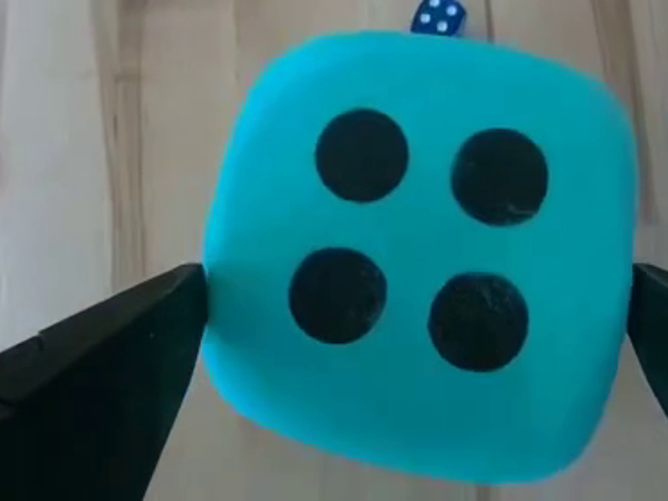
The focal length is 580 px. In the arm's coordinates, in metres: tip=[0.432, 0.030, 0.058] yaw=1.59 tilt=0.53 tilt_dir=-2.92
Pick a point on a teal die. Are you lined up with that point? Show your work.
Teal die: at (421, 229)
Going straight down, the gripper lands at: (418, 285)
Gap right in the image ≈ 0.001 m
Gap up in the image ≈ 0.009 m
Image right, in the arm's axes = (cos(yaw), sin(yaw)) = (cos(1.59), sin(1.59)) = (-0.019, 1.000)
Image up, in the arm's axes = (-sin(yaw), cos(yaw)) = (-1.000, -0.019)
Move = gap right × image right + gap up × image up = 0.001 × (-0.019, 1.000) + 0.009 × (-1.000, -0.019) = (-0.009, 0.001) m
New position = tip + move = (0.432, 0.030) + (-0.009, 0.001) = (0.423, 0.031) m
Length of the move = √((-0.009)² + 0.001²) = 0.009 m
Lined up (within 0.02 m)? 0.009 < 0.02, so yes
